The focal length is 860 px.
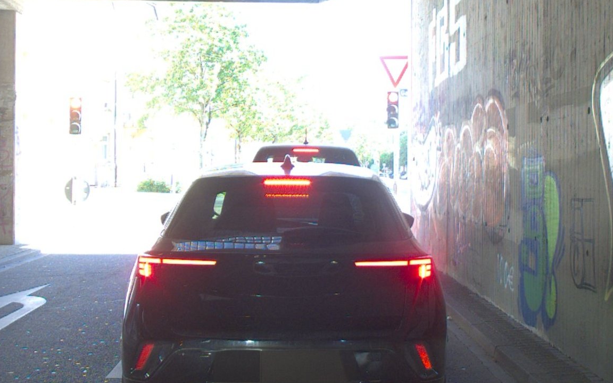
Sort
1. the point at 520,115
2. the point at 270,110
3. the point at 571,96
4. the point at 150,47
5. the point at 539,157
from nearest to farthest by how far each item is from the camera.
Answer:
the point at 571,96, the point at 539,157, the point at 520,115, the point at 150,47, the point at 270,110

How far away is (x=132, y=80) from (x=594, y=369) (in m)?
52.4

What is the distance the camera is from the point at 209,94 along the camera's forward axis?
5710 cm

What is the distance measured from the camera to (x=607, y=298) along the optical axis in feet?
19.8

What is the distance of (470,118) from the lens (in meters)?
10.5

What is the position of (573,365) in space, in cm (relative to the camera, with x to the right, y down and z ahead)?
(199, 123, 639)

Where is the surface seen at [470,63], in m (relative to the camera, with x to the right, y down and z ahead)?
(2.04, -1.52, 10.61)

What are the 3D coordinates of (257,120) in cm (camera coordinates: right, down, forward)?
(-399, -558, 7049)

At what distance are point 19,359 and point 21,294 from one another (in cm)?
359

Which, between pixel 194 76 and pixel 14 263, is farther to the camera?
pixel 194 76

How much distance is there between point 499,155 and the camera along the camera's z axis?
30.1ft

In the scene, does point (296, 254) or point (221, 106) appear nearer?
point (296, 254)

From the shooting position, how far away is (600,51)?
20.0ft

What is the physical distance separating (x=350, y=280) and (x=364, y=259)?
0.14 metres

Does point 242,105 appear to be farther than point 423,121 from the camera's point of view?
Yes

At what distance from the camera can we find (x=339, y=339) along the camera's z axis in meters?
4.28

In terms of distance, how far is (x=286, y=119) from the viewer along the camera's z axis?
7649cm

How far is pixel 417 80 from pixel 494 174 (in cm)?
581

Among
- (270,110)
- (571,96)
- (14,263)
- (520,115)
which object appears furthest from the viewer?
(270,110)

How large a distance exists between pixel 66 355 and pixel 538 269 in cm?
412

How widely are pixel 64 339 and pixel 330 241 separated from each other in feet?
13.6

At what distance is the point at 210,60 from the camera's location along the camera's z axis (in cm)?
5427

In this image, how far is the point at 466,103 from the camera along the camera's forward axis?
35.6 feet
